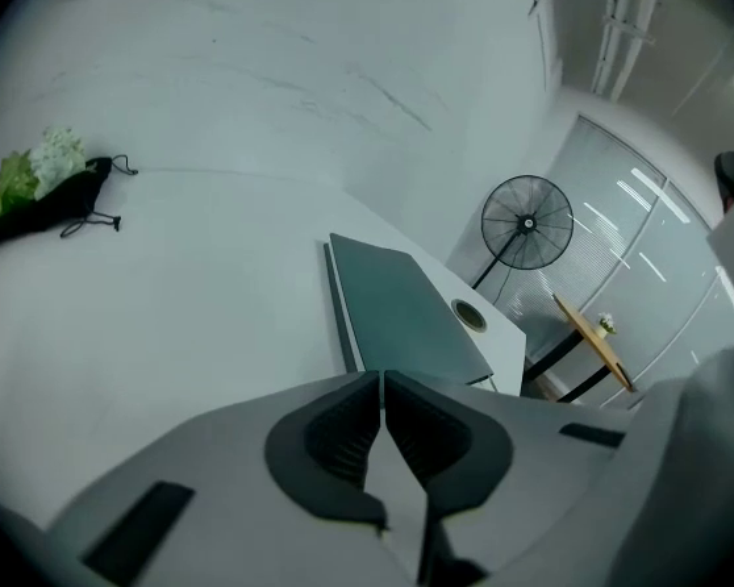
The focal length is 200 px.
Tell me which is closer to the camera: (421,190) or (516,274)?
(421,190)

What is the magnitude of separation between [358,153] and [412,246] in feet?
1.091

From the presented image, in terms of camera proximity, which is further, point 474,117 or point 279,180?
point 474,117

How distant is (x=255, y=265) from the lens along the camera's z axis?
0.194 m

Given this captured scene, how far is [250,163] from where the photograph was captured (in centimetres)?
35.0

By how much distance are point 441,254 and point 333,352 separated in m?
1.635

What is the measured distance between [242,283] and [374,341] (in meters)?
0.130

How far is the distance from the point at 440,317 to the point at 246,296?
0.648 feet

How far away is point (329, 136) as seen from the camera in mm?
407

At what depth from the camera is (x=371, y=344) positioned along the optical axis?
6.27 inches

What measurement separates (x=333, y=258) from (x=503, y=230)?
1818 mm

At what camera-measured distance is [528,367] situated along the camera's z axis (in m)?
1.667

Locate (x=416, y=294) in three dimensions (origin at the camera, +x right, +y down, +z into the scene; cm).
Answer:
(5.9, 0.1, 23.2)

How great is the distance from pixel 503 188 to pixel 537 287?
1.051m

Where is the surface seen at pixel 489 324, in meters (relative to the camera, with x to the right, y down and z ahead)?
(0.201, 0.054, 0.293)

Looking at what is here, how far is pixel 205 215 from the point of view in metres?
0.216

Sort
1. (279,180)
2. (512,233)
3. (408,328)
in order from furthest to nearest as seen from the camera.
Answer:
(512,233) > (279,180) > (408,328)

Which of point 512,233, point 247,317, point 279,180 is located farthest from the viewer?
point 512,233

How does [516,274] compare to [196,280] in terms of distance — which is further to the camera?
[516,274]

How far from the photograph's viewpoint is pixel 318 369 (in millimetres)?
141

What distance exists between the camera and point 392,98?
15.92 inches

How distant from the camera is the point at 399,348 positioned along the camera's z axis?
0.162 meters

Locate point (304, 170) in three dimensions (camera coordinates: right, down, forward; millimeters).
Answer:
(-163, -308, 440)
